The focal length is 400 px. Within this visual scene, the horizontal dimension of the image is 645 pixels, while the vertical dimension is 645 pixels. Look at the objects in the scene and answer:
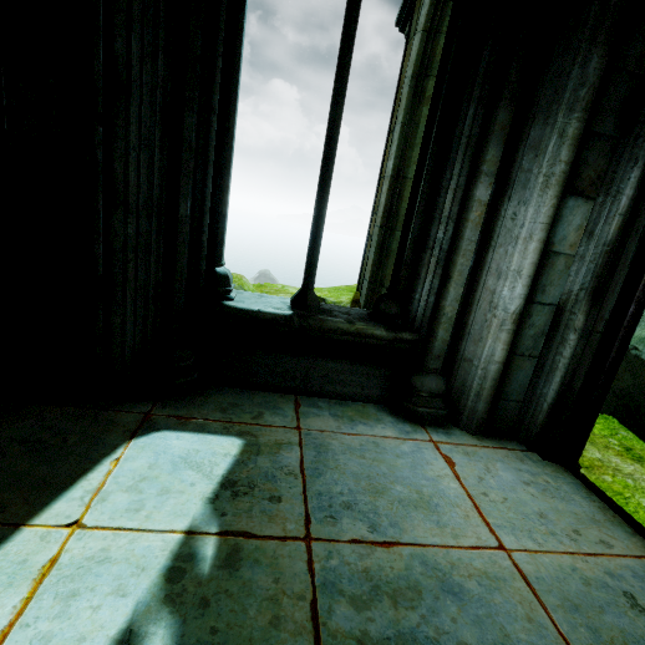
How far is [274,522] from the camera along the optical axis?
201 cm

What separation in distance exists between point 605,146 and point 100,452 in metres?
3.92

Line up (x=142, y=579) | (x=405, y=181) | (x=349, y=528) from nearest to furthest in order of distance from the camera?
1. (x=142, y=579)
2. (x=349, y=528)
3. (x=405, y=181)

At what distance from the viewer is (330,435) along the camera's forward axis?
2974mm

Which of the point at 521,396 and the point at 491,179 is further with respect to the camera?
the point at 521,396

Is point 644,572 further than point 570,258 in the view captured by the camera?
No

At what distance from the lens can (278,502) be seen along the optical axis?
2.16 metres

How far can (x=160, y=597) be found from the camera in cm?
153

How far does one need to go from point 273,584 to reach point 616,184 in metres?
3.33

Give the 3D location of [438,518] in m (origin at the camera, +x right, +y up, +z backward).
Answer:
(0.69, -1.16, -2.25)

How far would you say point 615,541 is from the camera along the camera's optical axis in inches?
91.1

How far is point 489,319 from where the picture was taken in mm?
3235

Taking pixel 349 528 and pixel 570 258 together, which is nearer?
pixel 349 528

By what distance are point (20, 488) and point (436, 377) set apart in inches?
117

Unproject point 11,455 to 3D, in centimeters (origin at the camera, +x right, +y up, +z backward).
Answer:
(-172, -74, -219)

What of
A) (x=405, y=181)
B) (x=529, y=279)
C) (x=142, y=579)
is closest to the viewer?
(x=142, y=579)

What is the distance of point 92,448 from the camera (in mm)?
2356

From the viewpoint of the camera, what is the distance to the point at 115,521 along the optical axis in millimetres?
1858

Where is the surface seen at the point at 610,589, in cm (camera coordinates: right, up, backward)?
(149, -138, -193)

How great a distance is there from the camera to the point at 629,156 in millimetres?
2806

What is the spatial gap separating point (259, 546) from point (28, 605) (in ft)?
2.95

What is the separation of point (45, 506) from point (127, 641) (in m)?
0.87

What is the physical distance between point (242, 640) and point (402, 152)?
23.6 ft
